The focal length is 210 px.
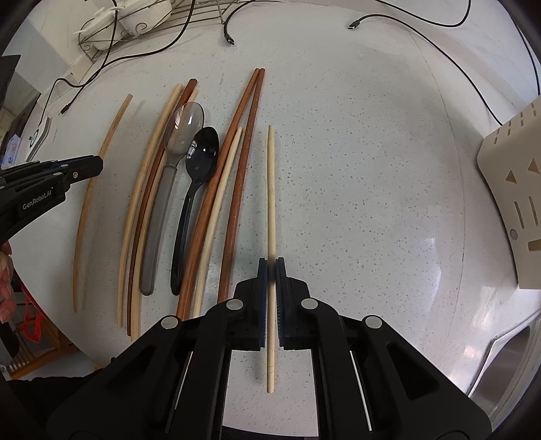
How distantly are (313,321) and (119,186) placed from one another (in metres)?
0.193

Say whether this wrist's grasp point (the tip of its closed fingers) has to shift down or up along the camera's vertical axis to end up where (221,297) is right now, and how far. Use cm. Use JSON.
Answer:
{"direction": "down", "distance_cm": 2.1}

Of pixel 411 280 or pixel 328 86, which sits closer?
pixel 411 280

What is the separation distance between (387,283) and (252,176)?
0.129m

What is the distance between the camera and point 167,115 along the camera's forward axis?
0.165 metres

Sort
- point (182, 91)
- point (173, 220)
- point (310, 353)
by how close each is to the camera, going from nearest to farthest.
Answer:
point (310, 353) < point (173, 220) < point (182, 91)

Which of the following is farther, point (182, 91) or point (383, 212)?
point (182, 91)

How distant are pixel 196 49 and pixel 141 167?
167mm

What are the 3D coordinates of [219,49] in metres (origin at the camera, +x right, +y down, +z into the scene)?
(-0.058, -0.192, 0.183)

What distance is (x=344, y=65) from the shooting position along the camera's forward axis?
6.59 inches

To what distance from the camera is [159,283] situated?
140mm

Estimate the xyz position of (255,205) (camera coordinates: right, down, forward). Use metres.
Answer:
(-0.009, -0.006, 0.146)

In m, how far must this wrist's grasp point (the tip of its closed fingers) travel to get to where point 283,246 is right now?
0.020

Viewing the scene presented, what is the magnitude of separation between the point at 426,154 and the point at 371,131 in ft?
0.195

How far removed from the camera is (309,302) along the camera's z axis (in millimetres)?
79

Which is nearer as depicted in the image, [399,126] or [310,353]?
[310,353]

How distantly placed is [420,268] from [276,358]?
0.130m

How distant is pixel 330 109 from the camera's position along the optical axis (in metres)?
0.157

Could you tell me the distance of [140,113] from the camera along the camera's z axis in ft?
0.566

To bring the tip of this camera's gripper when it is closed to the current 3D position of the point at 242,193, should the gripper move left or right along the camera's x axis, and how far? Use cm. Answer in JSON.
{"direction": "left", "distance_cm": 2.0}

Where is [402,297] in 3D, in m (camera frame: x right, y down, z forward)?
(0.102, 0.064, 0.126)

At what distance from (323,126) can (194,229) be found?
0.418ft

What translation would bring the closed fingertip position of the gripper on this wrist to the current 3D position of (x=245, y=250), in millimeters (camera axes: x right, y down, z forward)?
(-17, -11, 11)

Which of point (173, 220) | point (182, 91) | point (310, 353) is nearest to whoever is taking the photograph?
point (310, 353)

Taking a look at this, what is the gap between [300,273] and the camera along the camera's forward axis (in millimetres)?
136

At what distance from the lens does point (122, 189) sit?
0.515ft

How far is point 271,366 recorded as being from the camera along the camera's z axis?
11.9 centimetres
